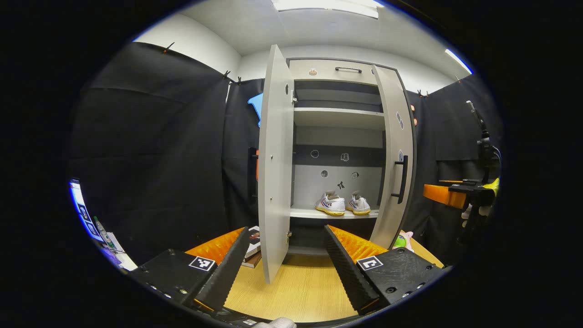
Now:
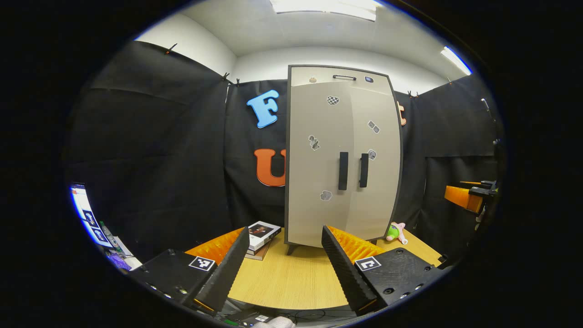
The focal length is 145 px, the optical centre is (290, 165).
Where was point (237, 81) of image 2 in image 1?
[239, 79]
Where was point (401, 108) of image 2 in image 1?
[411, 107]
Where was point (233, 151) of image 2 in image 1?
[232, 151]
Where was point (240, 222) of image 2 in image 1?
[238, 225]
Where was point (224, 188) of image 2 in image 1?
[222, 189]
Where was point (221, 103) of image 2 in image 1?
[221, 102]
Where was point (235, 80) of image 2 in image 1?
[236, 78]
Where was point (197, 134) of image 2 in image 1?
[194, 132]
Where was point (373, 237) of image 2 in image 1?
hidden
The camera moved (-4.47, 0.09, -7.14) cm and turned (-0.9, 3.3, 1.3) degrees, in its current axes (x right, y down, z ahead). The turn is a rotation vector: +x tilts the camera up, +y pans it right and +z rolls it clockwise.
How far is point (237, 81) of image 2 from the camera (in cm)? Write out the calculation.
In image 1: (239, 79)
Lens distortion: too large to triangulate
Depth by eye ~ 99.8 cm
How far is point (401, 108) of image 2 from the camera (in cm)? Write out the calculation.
In image 1: (411, 107)
Lens distortion: too large to triangulate
Depth by eye ~ 89.5 cm
